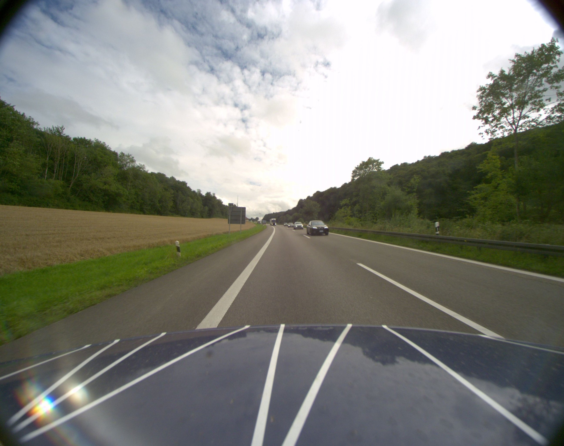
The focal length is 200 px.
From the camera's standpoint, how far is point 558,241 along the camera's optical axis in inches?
257

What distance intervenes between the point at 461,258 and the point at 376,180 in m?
53.9

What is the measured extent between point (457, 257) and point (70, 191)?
87626 mm

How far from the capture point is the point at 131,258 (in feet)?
37.3

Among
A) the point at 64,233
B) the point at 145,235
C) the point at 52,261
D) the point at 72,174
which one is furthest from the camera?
the point at 72,174

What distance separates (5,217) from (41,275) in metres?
24.7

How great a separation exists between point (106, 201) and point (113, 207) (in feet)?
9.50

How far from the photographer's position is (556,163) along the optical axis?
1599 centimetres

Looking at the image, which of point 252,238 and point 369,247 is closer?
point 369,247

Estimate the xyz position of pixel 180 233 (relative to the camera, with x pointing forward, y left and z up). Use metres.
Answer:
(25.52, 13.22, -1.04)

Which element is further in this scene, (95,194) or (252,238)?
(95,194)

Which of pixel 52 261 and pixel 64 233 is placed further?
pixel 64 233

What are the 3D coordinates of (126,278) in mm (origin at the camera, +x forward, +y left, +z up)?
(5768, 4556, -1558)

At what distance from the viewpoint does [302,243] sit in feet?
50.7

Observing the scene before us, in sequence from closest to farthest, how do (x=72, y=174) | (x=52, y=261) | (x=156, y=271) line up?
1. (x=156, y=271)
2. (x=52, y=261)
3. (x=72, y=174)

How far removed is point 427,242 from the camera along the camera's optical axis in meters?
10.2

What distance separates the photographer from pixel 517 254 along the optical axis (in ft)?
20.6

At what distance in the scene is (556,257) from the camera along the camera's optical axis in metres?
5.39

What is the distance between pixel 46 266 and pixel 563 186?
33587 mm

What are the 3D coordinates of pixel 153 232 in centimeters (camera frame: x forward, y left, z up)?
(2313, 1507, -82)

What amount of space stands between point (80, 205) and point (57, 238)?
67985 mm

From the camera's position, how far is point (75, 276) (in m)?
6.98

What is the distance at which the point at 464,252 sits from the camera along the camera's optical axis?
8.21m
